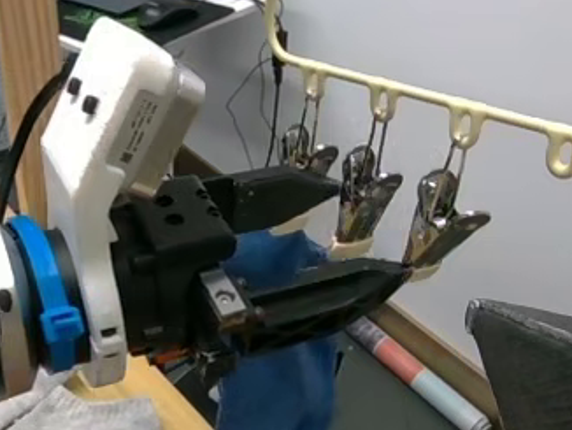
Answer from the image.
Of the point at [209, 272] and the point at [183, 32], the one sitting further away is the point at [183, 32].
Judging by eye, the point at [381, 274] is 10.7 inches from the camera.
Between the point at [183, 34] and the point at [46, 330], the one lying at greater depth is the point at [183, 34].
A string stretched from the point at [388, 267] to the point at [536, 362] would measure 7.1 inches.
Comparing the point at [536, 362] with the point at [388, 267], the object at greater depth is the point at [388, 267].
